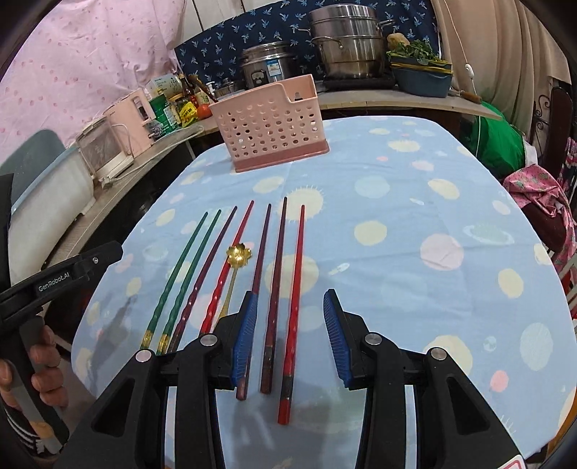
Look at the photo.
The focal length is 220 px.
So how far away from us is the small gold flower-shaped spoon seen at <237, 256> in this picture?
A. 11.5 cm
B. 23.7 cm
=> B.
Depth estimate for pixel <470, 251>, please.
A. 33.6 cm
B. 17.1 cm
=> B.
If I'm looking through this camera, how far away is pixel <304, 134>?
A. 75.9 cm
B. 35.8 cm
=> B.
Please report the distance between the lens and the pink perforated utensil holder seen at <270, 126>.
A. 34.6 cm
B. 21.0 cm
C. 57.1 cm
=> A.
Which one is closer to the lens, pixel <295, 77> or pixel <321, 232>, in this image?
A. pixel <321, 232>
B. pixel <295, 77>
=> A.
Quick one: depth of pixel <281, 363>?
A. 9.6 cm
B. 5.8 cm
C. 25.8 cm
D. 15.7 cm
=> D.
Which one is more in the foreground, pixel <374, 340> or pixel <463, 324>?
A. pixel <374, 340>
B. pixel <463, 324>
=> A.
